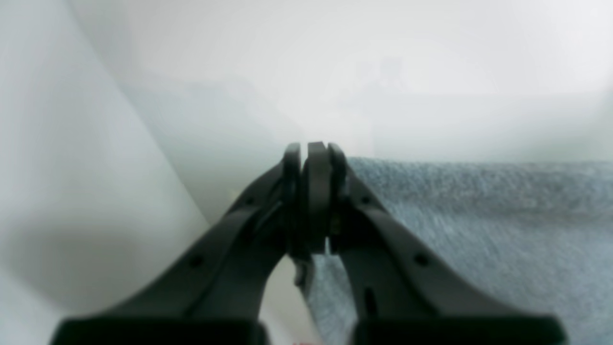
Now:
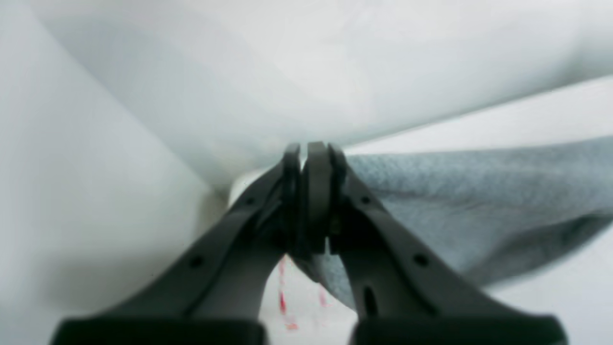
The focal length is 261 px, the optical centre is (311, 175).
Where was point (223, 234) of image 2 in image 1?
on the gripper
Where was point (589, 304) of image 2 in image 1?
out of view
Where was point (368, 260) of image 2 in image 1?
on the gripper
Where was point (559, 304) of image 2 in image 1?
out of view
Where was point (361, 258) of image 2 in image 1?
on the gripper
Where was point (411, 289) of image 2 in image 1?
on the gripper
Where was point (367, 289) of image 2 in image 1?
on the gripper
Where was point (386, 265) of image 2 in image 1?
on the gripper
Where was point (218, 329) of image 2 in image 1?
on the gripper
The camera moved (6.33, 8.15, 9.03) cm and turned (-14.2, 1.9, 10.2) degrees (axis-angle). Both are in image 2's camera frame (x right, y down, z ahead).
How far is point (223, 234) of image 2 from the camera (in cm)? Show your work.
Match in image 1: it moves with the camera, so can't triangulate
Depth ~ 7.0 cm
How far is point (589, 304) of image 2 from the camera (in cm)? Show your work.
Match in image 1: out of view, so can't triangulate
Depth ~ 33.2 cm
